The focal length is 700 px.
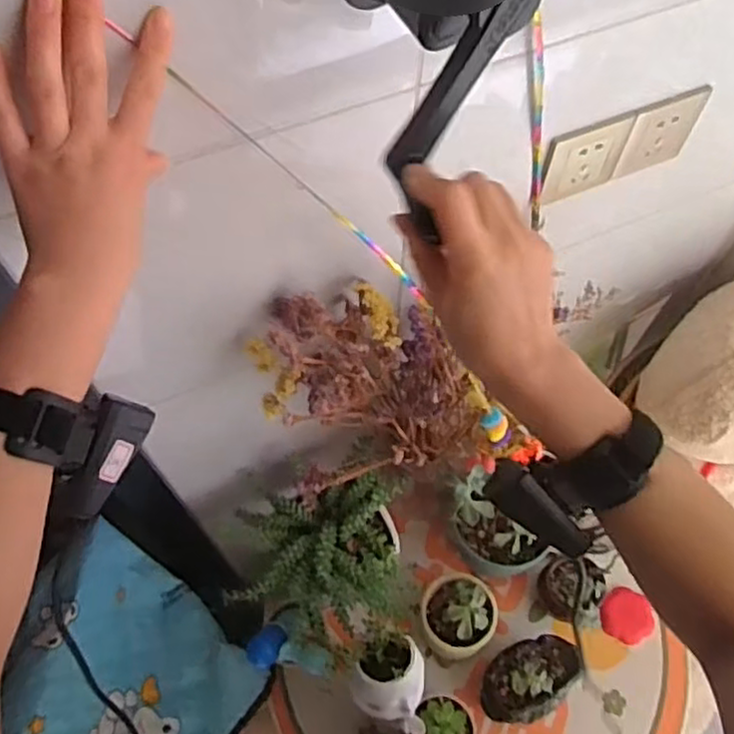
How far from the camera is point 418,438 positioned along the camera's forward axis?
835mm

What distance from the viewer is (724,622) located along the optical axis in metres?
0.372

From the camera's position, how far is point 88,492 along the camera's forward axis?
39.5 cm

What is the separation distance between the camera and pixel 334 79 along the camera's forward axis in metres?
0.887

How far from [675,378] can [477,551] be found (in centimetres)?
34.8

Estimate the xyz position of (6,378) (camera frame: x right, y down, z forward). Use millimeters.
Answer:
(-181, 6, 351)

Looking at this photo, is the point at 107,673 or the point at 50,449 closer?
the point at 50,449

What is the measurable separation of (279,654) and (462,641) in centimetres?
22.5

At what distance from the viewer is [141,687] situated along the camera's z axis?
2.899ft

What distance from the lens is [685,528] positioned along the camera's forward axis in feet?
1.258

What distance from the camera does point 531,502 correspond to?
1.362 feet

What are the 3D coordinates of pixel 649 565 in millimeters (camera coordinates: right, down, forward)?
(161, 114, 398)

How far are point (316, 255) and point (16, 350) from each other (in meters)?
0.294

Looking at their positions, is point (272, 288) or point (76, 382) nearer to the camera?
point (76, 382)

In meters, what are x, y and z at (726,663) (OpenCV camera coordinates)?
(0.193, 0.159, 0.375)

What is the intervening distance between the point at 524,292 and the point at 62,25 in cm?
27.5

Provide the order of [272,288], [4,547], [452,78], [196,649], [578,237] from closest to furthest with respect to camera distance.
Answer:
[4,547] < [452,78] < [272,288] < [578,237] < [196,649]

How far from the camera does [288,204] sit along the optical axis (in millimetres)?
569

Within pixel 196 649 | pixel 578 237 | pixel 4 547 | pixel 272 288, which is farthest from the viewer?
pixel 196 649

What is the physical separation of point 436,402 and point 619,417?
1.119 ft

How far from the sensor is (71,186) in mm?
380

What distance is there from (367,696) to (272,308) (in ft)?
1.560
